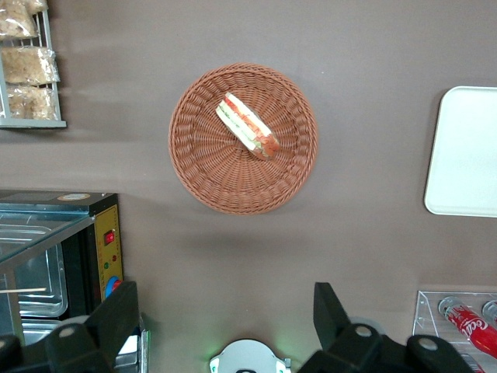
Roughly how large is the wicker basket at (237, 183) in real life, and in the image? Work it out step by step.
Physical size ≈ 29.1 cm
Edge pixels: (243, 63), (243, 214)
Size in the image = 214 − 63 = 151 px
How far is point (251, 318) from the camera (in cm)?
73.1
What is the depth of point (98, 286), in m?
0.60
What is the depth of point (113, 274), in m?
0.66
